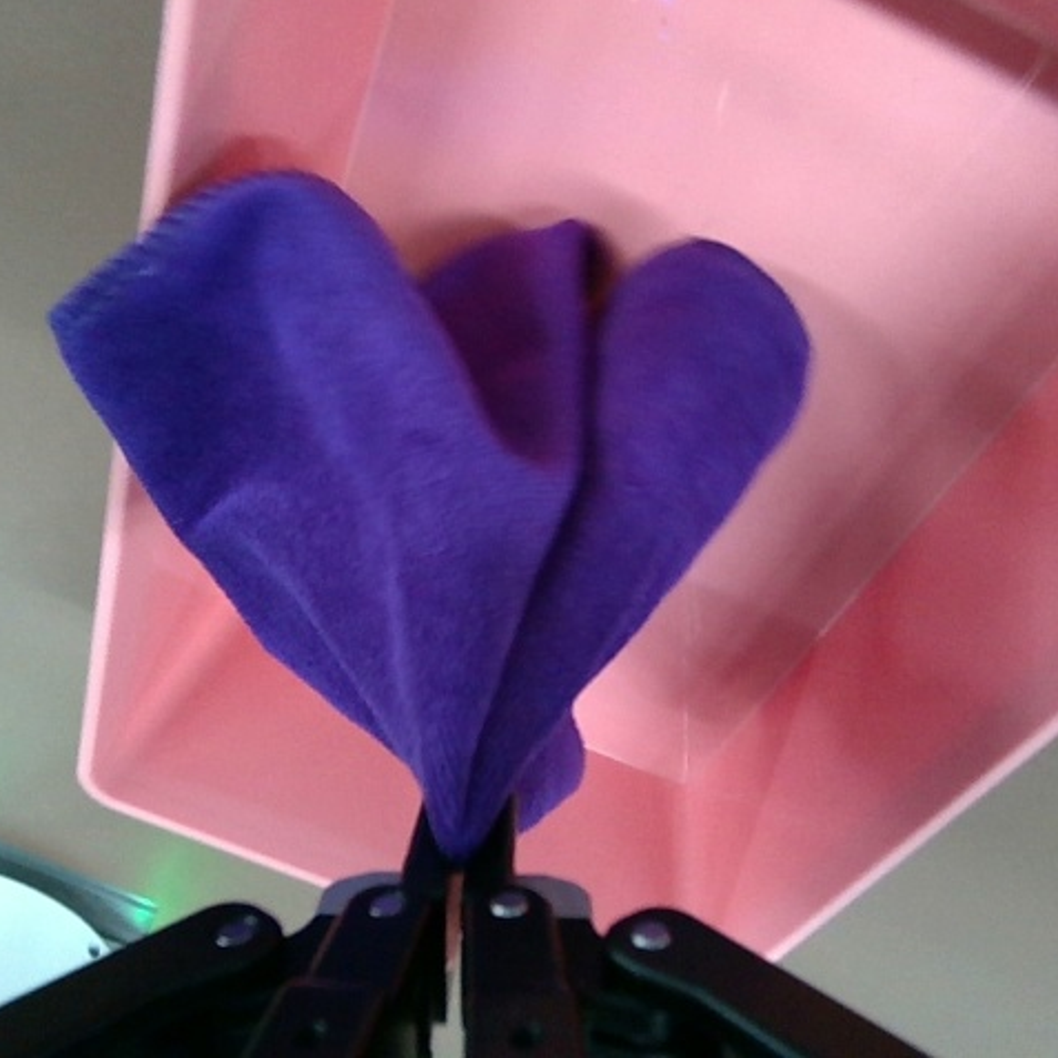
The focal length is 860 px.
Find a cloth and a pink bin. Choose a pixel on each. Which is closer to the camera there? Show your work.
Cloth: pixel (444, 482), depth ≈ 15.9 cm
Pink bin: pixel (981, 180), depth ≈ 23.5 cm
Depths: 15.9 < 23.5
Closer: cloth
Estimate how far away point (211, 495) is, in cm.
17.7
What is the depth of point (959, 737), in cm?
23.6
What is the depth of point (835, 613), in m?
0.326
